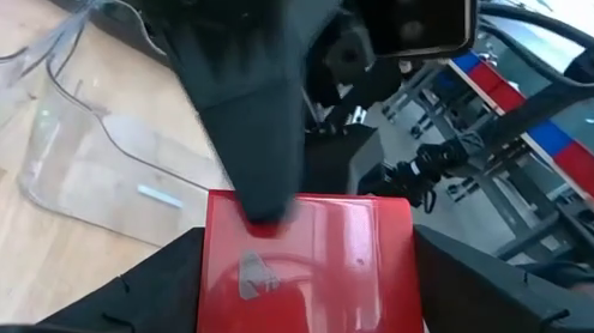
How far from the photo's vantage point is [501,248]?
11.007 ft

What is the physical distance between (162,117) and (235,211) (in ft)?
1.223

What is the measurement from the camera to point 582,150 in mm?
3099

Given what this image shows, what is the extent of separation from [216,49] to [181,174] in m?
0.303

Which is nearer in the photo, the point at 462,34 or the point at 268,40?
the point at 268,40

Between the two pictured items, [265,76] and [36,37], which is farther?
[36,37]

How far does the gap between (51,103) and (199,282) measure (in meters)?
0.333

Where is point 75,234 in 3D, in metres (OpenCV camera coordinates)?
(-0.162, 0.049, 0.271)

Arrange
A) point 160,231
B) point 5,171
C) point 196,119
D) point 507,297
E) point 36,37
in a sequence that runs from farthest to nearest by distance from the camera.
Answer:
point 196,119
point 36,37
point 160,231
point 5,171
point 507,297

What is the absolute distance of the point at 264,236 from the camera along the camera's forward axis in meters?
0.100

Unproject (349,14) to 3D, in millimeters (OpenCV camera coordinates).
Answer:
(22, -64, 166)

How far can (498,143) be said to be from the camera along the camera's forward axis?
72.4 cm

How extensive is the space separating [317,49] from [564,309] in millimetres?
134

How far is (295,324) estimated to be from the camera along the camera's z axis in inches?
3.64

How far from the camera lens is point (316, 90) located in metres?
0.181

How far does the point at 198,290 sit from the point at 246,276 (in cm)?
1.2

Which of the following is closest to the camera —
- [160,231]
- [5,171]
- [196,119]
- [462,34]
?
[462,34]

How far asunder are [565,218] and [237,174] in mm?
3477

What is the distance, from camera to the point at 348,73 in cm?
18.0

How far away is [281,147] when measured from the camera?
0.329ft

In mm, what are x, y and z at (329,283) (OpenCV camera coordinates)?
(8, 29, 97)

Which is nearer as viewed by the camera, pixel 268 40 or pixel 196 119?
pixel 268 40

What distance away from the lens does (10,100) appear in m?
0.311
